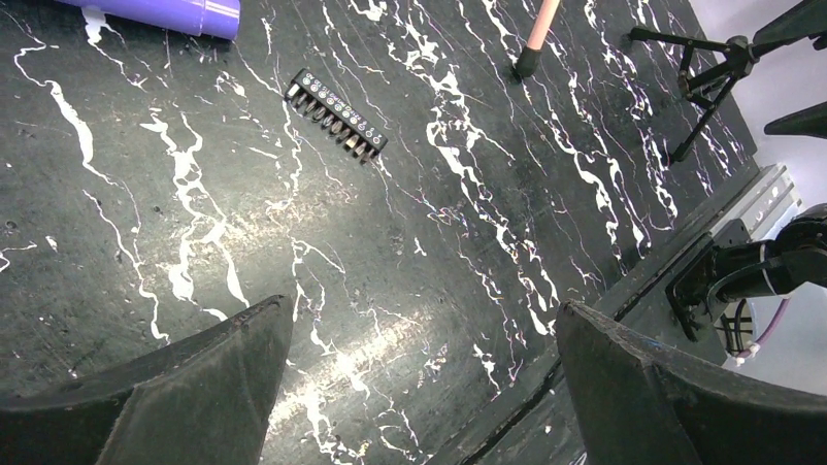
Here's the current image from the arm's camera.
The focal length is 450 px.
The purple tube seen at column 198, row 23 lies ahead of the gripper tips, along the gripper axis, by 7.7 inches.
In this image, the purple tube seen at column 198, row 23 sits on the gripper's left.
